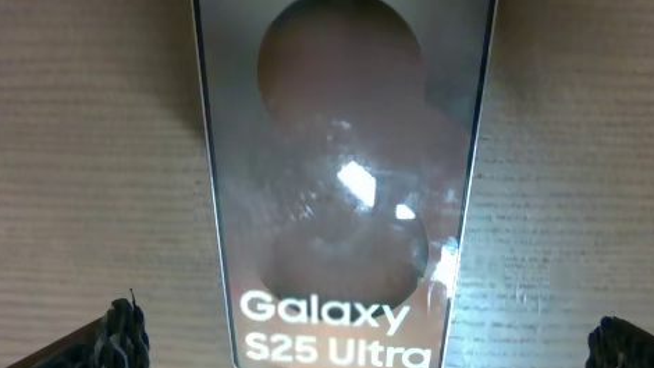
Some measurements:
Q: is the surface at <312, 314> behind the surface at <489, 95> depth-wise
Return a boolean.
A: True
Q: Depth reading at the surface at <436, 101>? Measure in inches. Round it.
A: Around 5 inches.
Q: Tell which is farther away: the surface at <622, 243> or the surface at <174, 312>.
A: The surface at <174, 312>.
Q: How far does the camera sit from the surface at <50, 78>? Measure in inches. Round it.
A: Around 6 inches.
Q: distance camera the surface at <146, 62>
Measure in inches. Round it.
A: Around 5 inches.
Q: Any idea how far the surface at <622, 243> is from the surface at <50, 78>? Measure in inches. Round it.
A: Around 7 inches.
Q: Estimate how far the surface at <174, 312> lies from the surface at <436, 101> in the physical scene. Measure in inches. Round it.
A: Around 5 inches.
